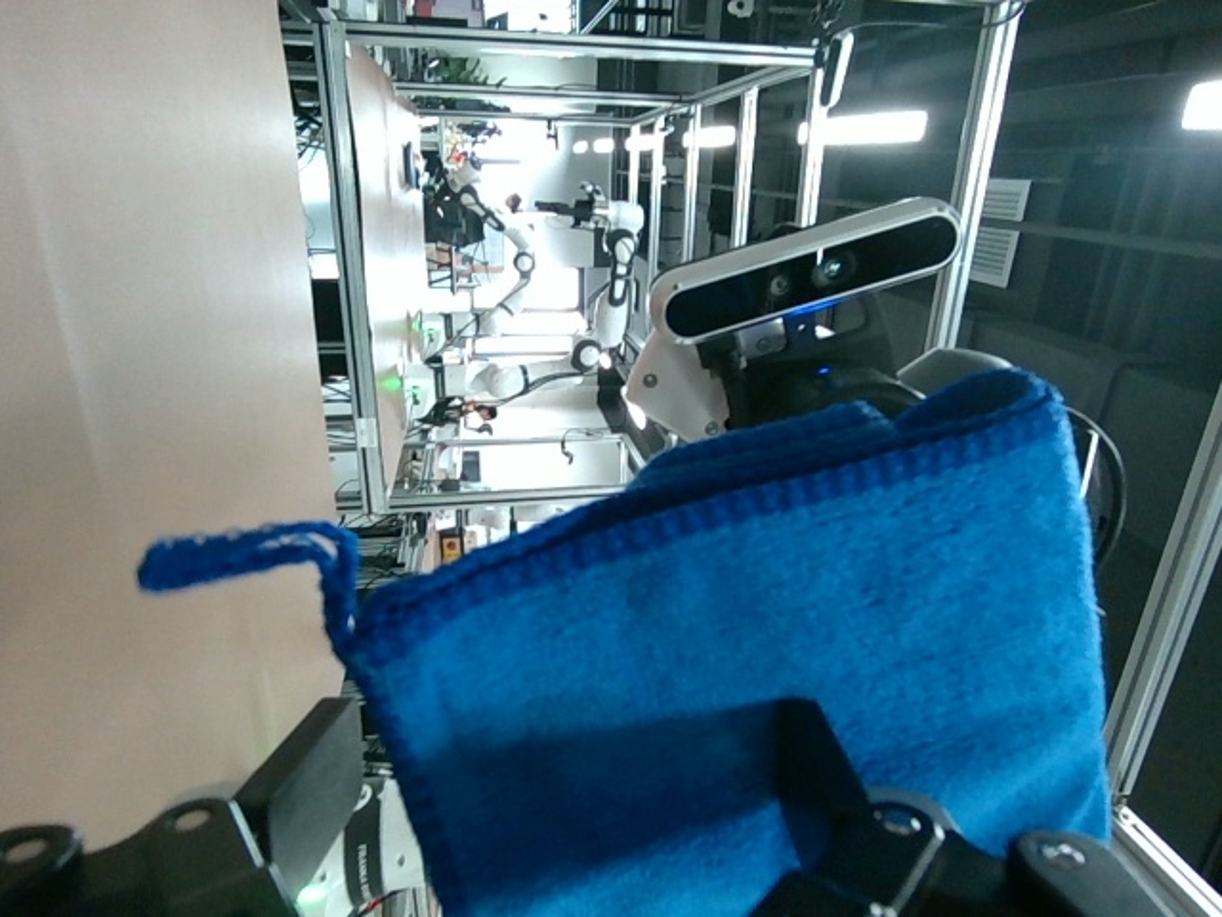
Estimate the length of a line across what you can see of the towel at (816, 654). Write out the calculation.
Actual span ~ 13.9 cm
Opposite edges: (387, 746), (1093, 595)
Apparent span = sqrt((1093 - 387)**2 + (746 - 595)**2) = 722 px
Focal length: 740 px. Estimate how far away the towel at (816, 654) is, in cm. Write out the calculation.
Depth = focal length * actual span / apparent span = 740 * 13.9 / 722 = 14.2 cm
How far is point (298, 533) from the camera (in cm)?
12.0
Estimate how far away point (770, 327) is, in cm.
29.9
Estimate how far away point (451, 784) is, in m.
0.130
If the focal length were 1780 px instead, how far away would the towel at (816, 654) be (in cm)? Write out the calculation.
Depth = focal length * actual span / apparent span = 1780 * 13.9 / 722 = 34.3 cm
